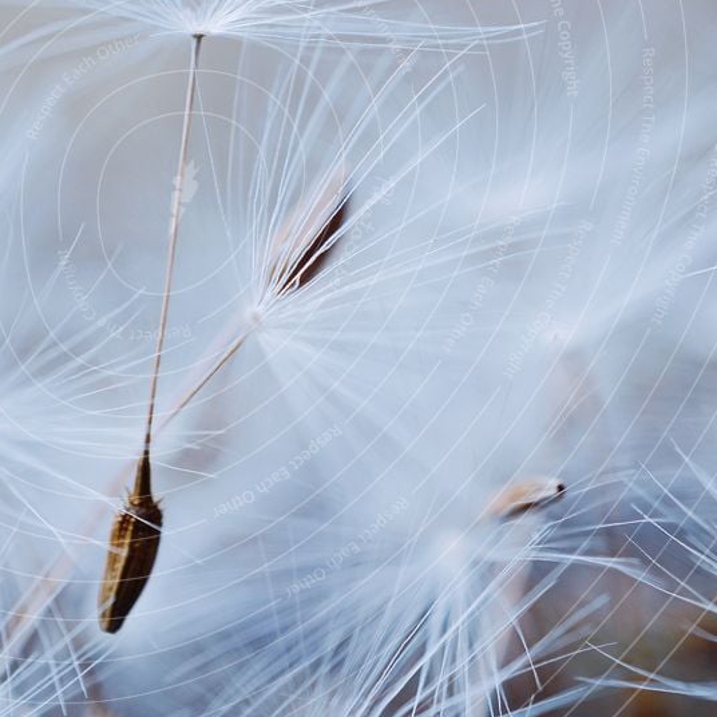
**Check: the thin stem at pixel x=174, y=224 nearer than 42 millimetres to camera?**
Yes

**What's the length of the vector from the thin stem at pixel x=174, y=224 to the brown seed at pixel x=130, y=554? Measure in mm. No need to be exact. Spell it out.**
Seven millimetres

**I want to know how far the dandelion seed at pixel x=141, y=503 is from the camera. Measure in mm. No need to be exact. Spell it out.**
Thirty millimetres

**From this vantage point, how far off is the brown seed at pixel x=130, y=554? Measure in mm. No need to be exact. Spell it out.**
Thirty millimetres

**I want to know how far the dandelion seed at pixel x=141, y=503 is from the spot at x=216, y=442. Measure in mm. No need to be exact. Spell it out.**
Two millimetres

